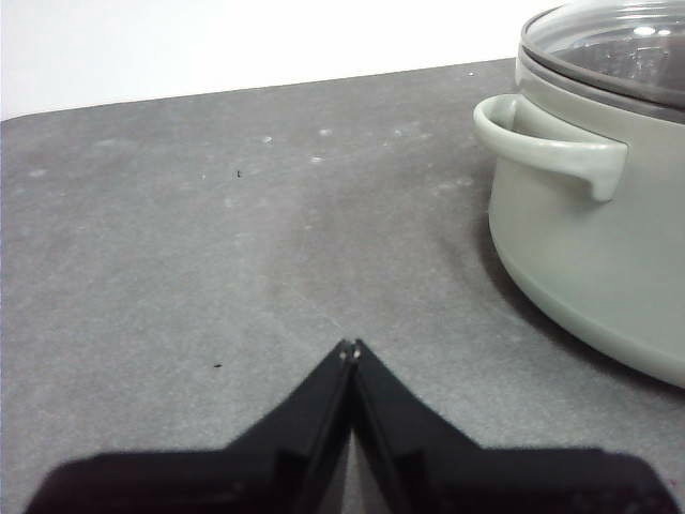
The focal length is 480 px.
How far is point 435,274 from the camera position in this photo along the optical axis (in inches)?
12.68

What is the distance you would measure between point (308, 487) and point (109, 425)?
208 mm

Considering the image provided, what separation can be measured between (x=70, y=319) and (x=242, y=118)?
35.8cm

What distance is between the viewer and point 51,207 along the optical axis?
0.44m

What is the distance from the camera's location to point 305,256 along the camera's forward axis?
34.8cm

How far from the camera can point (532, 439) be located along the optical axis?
0.22 metres

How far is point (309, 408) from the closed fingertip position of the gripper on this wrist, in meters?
0.04

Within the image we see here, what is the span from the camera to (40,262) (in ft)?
1.20

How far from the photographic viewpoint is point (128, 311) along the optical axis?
0.31 m

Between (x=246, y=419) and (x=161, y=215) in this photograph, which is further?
(x=161, y=215)

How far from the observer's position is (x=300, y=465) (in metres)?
0.07

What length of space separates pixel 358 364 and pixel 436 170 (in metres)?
0.36

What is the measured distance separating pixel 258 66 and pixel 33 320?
19.43 inches

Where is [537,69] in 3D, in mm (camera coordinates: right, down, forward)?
(85, -85, 221)

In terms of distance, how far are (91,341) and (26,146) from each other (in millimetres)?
402

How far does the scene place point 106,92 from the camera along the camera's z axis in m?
0.68

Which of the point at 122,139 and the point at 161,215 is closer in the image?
the point at 161,215

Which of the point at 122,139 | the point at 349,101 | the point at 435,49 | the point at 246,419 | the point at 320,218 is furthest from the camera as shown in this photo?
the point at 435,49

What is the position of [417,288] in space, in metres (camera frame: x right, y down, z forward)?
(0.043, 0.020, 0.312)

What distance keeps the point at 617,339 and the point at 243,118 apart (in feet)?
1.63

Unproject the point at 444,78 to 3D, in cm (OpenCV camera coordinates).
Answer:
(12.9, -24.5, 66.7)

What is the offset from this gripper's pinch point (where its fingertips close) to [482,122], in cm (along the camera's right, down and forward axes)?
(5.6, -8.4, 7.5)

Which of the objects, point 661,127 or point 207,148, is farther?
point 207,148

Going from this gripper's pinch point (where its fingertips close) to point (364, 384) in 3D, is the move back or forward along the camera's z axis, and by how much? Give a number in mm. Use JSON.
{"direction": "back", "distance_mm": 31}

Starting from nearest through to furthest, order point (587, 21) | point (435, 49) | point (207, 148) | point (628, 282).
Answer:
point (628, 282) < point (587, 21) < point (207, 148) < point (435, 49)

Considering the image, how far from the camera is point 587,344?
0.864 ft

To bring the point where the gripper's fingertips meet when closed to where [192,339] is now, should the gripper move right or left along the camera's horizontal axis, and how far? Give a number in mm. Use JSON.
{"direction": "left", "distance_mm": 93}
